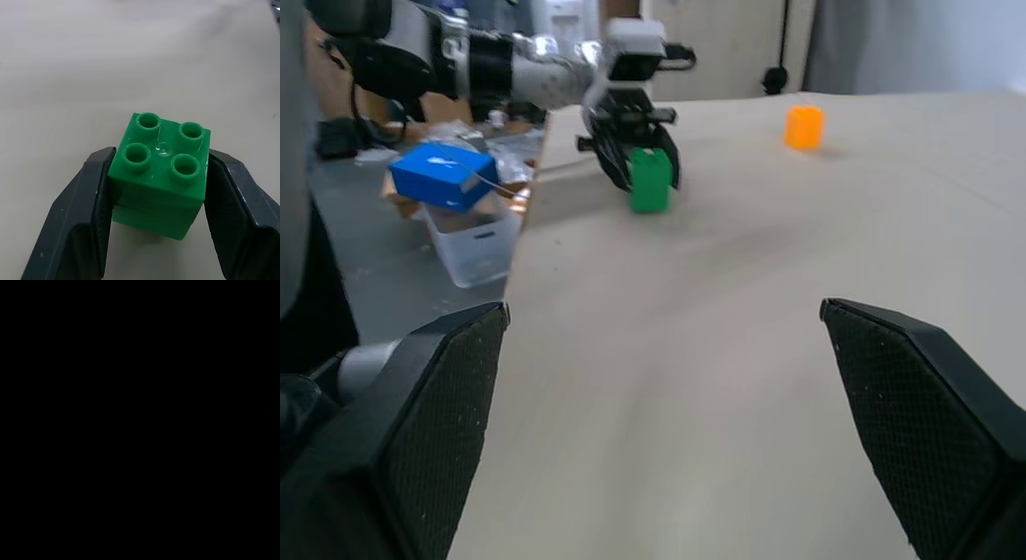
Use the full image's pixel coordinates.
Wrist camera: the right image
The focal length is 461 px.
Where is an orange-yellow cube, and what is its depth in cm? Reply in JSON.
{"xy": [805, 126], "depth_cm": 50.9}
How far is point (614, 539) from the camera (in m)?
0.162
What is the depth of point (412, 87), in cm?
35.4
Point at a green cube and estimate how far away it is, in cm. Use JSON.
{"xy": [650, 179], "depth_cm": 35.5}
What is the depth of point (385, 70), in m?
0.336
